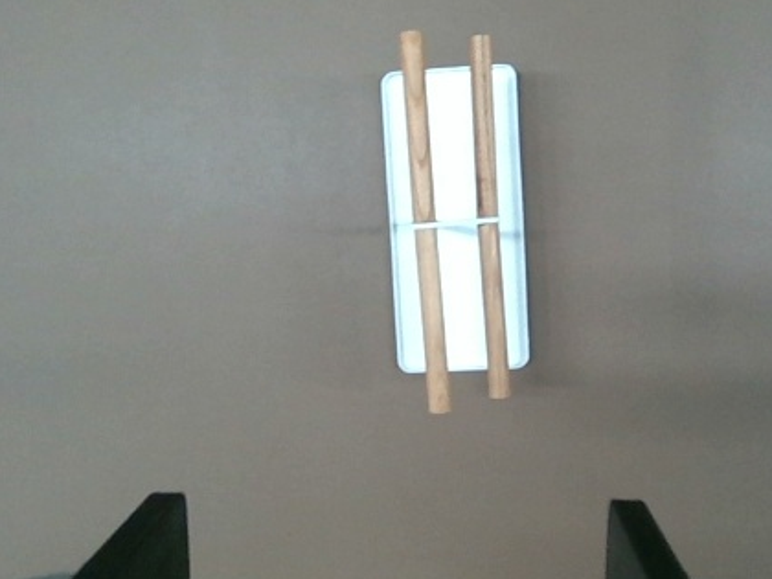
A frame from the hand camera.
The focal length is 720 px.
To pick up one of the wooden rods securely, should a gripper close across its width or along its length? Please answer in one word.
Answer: Width.
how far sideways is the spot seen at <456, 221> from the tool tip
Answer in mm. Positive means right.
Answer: 19
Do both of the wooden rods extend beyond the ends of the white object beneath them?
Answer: Yes, both do.
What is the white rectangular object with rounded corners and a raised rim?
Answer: It appears to be a shallow tray.
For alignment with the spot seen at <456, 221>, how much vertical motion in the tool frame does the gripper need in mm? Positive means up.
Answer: 67
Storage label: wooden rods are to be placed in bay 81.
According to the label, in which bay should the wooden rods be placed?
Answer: The wooden rods should be placed in bay 81.
